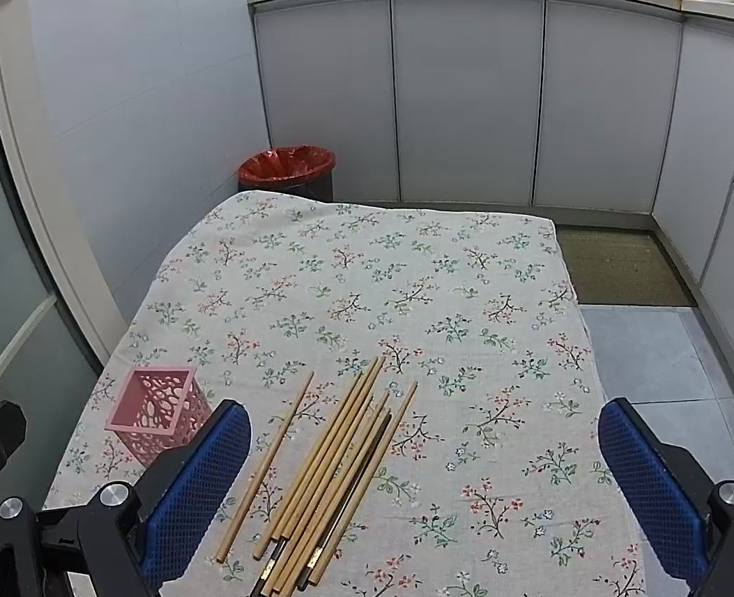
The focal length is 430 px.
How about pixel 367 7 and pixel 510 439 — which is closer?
pixel 510 439

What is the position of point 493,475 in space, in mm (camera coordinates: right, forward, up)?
(108, 348, -159)

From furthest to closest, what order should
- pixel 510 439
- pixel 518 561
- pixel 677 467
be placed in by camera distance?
pixel 510 439 → pixel 518 561 → pixel 677 467

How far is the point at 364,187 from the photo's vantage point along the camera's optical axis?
49.67 inches

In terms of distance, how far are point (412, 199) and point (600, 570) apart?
113.0cm

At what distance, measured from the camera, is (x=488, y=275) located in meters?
0.572

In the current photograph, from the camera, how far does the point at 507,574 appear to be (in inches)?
10.72

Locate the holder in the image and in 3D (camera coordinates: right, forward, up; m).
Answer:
[157,411], at (-0.218, 0.395, -0.115)

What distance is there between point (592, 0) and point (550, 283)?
824 millimetres

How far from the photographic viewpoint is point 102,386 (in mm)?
472

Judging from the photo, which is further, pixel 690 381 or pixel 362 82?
pixel 362 82

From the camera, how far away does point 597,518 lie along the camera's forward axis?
290 mm

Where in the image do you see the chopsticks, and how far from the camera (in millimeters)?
(321, 485), 360 millimeters

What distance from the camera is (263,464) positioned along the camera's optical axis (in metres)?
0.385

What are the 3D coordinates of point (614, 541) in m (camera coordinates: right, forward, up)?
(0.194, 0.267, -0.204)

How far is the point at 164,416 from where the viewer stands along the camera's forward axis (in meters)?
0.403

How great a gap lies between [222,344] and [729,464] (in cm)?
89.1

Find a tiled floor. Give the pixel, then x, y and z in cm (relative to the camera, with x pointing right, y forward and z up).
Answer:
(656, 359), at (62.8, 78.0, -14.1)

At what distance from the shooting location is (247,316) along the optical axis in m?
0.563

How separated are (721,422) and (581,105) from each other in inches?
34.06
